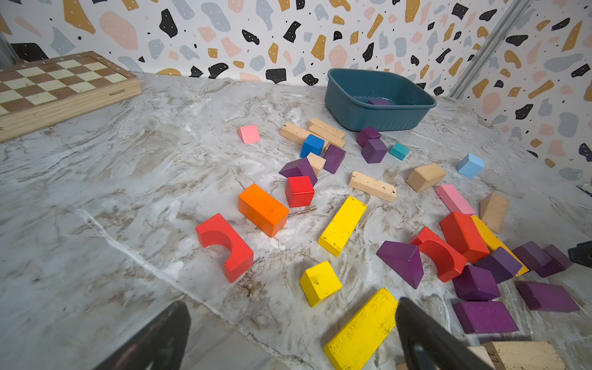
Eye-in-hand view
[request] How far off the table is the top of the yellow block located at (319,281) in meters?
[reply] 0.029 m
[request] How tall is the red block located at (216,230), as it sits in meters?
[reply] 0.030 m
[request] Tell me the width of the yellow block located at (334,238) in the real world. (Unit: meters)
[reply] 0.028 m
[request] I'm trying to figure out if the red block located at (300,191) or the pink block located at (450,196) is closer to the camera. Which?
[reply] The red block
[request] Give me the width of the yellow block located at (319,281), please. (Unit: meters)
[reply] 0.035 m
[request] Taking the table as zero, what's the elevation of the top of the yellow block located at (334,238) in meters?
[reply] 0.016 m
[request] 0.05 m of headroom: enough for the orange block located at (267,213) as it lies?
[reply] Yes
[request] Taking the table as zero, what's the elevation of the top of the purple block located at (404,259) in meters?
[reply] 0.028 m
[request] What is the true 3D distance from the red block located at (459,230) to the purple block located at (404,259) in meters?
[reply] 0.112 m
